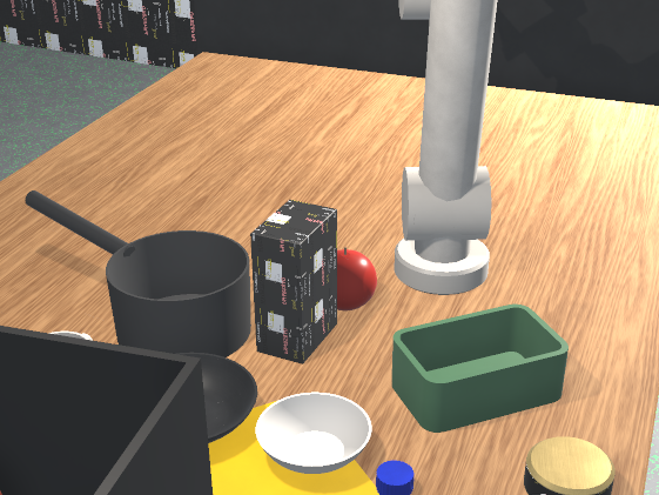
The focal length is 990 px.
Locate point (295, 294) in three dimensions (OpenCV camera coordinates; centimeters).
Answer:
(-3.9, 5.3, 111.3)

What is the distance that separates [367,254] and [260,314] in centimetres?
28.2

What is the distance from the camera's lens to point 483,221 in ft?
4.116

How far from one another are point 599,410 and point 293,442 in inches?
13.40

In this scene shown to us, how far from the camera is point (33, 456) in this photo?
0.885 meters

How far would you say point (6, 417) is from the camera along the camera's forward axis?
2.856 ft

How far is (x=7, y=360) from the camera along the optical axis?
836 millimetres

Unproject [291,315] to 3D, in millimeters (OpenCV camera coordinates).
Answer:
(-43, 78, 1130)

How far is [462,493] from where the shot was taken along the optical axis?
0.963 metres

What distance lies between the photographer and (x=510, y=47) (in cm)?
194.7

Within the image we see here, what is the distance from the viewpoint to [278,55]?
2136mm

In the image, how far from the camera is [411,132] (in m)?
1.785

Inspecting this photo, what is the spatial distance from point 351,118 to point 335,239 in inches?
28.22
